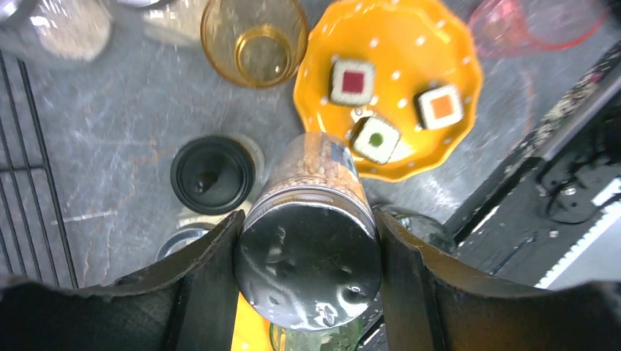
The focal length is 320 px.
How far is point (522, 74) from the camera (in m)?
0.356
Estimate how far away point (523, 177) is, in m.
0.374
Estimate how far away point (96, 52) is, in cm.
30.7
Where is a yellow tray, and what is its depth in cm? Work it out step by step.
Pixel: (404, 34)
Edge pixels: (294, 91), (480, 91)
Apparent size = 480 - 294 = 186 px
Physical size ≈ 19.5 cm
Distance from the camera = focal length * physical size / apparent size = 320 * 19.5 / 186 = 33.5 cm
